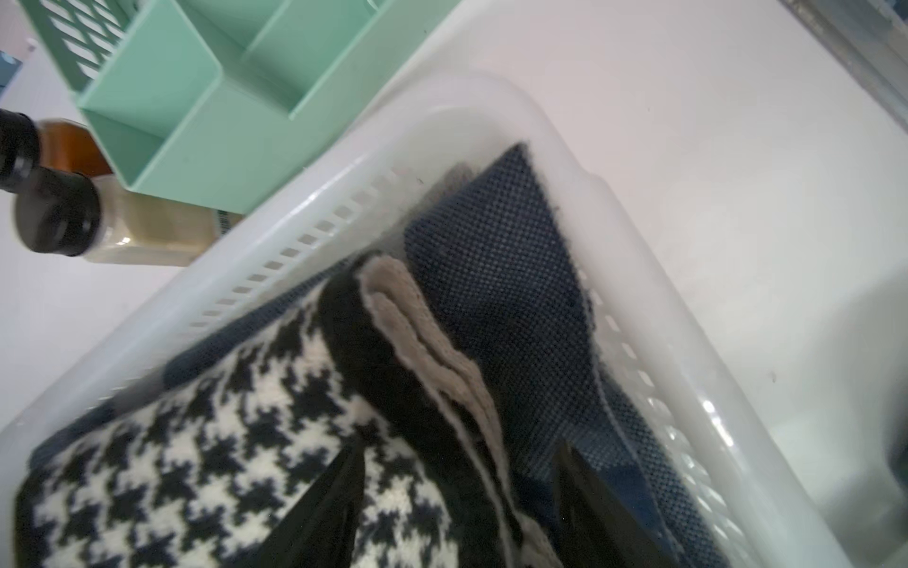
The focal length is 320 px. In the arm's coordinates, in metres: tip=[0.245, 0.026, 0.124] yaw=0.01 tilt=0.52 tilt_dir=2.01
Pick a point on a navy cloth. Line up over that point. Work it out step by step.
Navy cloth: at (501, 276)
Spot straight below the gripper: (459, 456)
Error right in the picture ~ 0.011 m
Error up in the picture ~ 0.053 m
Picture right, in the arm's axes = (cos(yaw), sin(yaw)) = (cos(0.01), sin(0.01)) = (1.000, 0.010)
Picture up, in the arm's axes = (-sin(yaw), cos(yaw)) = (-0.010, 1.000)
Move = error right * picture right + error up * picture up = 0.011 * (1.000, 0.010) + 0.053 * (-0.010, 1.000) = (0.010, 0.053) m
Goal = tip + move = (0.245, 0.026) + (0.010, 0.053) = (0.255, 0.079) m
Distance to move = sqrt(0.010**2 + 0.053**2) = 0.054 m
Lined up before moving (within 0.02 m)? 0.054 >= 0.02, so no
